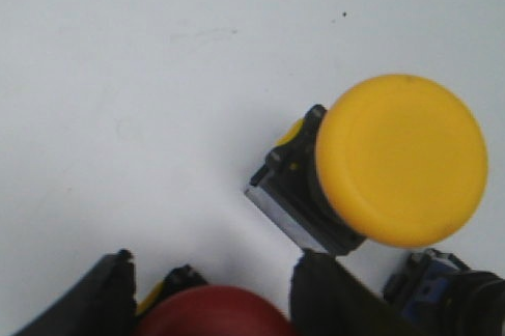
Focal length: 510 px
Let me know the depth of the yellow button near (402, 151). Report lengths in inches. 4
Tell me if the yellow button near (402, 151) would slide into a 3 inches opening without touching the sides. yes
